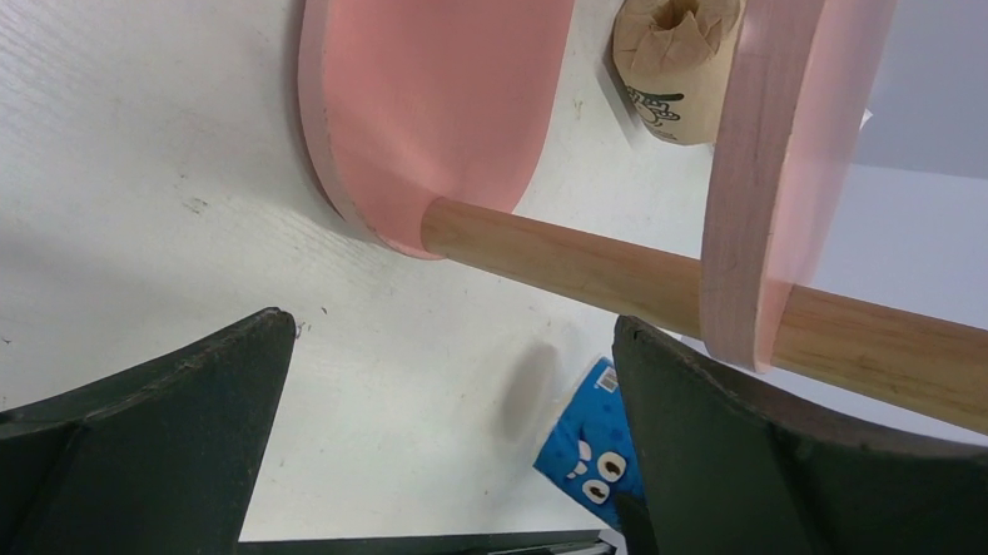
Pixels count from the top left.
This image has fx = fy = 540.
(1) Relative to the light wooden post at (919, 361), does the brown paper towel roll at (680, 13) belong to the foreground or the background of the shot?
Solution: the background
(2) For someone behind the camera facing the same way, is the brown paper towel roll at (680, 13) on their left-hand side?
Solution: no
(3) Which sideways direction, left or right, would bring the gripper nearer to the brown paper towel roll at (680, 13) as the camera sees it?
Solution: right
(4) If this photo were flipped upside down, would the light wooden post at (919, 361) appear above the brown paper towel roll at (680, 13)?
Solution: yes
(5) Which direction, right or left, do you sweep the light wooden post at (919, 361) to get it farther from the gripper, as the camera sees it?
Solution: right
